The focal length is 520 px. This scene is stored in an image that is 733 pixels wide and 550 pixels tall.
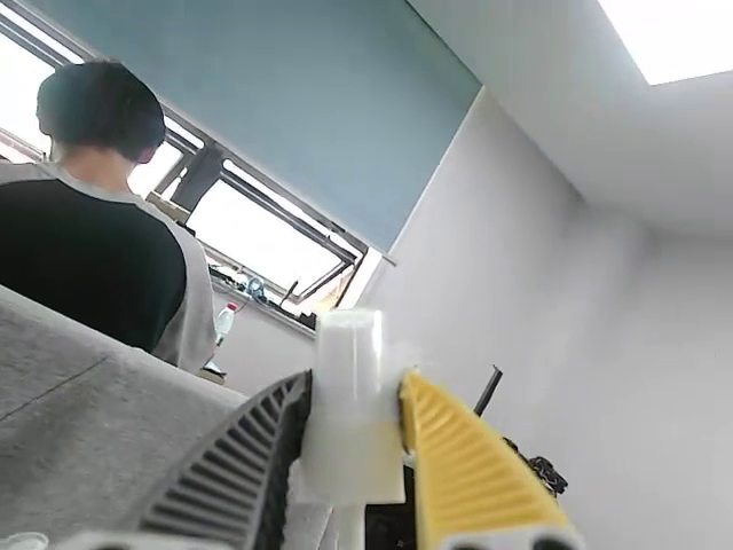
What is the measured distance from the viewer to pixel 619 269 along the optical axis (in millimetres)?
3121

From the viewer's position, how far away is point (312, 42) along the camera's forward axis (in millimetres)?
2239

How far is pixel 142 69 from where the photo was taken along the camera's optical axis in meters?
1.93

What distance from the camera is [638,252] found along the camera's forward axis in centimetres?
309.9

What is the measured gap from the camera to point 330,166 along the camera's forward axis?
2.37 m

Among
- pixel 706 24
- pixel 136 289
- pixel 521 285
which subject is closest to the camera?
pixel 136 289

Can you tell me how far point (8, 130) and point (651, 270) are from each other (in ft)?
10.49

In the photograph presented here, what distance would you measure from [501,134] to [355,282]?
120.0 centimetres

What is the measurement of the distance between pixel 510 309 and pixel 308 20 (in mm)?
1987

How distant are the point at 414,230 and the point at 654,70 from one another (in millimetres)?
1292

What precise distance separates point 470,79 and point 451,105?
183 mm

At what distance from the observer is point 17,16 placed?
178.8cm

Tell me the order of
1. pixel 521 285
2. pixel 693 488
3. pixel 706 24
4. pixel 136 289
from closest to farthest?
pixel 136 289 → pixel 706 24 → pixel 693 488 → pixel 521 285

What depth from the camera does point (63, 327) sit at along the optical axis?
418mm

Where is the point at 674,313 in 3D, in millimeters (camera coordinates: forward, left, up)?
(2796, -1649, -197)

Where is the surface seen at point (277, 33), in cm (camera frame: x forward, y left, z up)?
(215.9, 37.4, 101.0)

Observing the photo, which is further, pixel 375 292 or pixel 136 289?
pixel 375 292

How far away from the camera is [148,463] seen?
0.45 m

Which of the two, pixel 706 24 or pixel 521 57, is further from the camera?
pixel 521 57

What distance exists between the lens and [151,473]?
0.45 m

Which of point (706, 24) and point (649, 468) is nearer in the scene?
point (706, 24)

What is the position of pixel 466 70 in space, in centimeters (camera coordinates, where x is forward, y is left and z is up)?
(268.2, -51.2, 106.7)

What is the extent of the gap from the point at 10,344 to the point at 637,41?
1.94 meters
